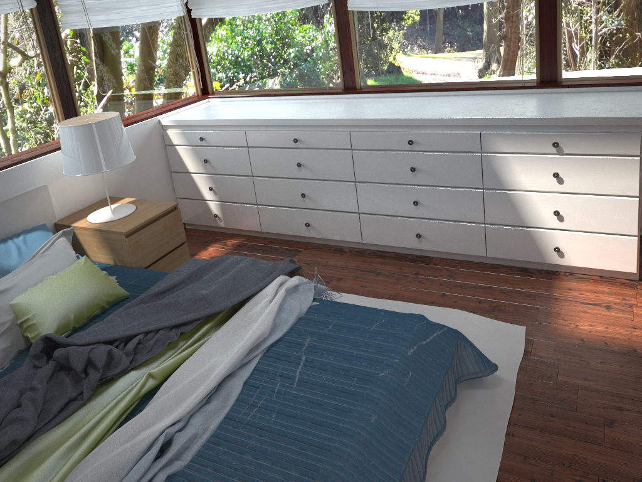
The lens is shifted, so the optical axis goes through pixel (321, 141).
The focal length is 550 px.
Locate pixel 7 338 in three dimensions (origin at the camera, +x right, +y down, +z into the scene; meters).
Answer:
(-1.32, 0.83, 2.31)

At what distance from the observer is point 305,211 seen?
3.65 metres

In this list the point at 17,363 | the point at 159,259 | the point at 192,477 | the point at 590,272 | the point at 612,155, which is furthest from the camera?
the point at 159,259

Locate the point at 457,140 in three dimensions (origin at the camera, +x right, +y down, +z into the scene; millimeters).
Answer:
(754, -4, 3024)

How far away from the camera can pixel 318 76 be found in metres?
4.13

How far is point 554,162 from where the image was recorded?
2.82 meters

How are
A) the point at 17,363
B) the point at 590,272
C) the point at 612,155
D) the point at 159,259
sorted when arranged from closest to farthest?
the point at 17,363 < the point at 612,155 < the point at 590,272 < the point at 159,259

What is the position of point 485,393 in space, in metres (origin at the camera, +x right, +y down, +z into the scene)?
(0.66, 1.00, 2.18)

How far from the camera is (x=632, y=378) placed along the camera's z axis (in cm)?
218

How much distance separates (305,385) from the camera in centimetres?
194

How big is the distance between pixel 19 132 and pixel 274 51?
6.12 feet

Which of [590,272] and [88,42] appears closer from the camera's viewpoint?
[590,272]

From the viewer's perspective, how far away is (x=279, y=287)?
2.45 metres

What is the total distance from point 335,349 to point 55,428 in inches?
38.8

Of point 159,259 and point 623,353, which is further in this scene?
point 159,259

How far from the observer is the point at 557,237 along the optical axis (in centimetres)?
292

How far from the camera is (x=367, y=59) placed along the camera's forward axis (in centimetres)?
391

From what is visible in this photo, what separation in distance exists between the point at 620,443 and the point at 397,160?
5.67 feet

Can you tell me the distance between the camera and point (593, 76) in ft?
10.7

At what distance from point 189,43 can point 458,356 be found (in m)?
3.28

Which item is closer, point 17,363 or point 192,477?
point 192,477

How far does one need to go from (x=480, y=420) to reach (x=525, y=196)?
49.7 inches

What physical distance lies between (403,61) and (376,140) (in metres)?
0.80
